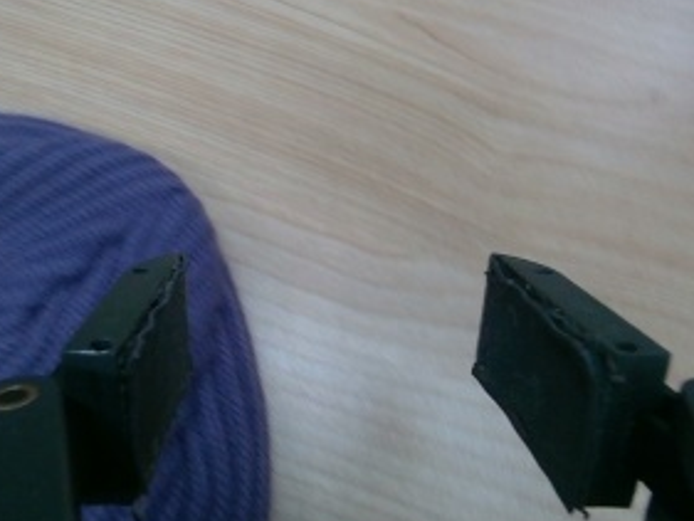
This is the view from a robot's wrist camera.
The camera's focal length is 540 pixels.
Depth comparison of the spot at x=645, y=95 and the spot at x=675, y=420: the farther is the spot at x=645, y=95.
Comparing the spot at x=70, y=376 with the spot at x=314, y=383, the object at greater depth is the spot at x=314, y=383.
A string stretched from the spot at x=364, y=292 to the spot at x=314, y=383 would measure 3.1 centimeters.
The spot at x=364, y=292 is at a depth of 16.2 centimeters.
